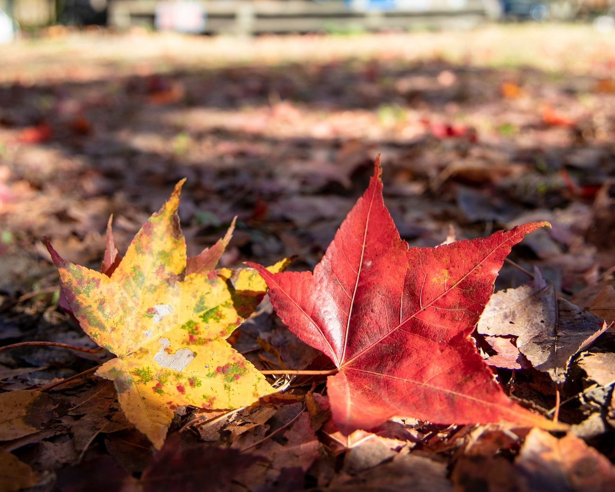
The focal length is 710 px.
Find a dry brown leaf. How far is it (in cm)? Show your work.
Position in the image: (541, 326)
Edge pixels: (487, 303), (588, 343)
Span in pixels = √((588 - 487)² + (343 - 303)²) = 109 px
True span ≈ 2.8 cm
Depth = focal length · true span / span in pixels = 710 · 2.8 / 109 = 18.2 cm
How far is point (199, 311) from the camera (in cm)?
17.3
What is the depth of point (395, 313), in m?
0.168
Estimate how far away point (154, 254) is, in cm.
17.5
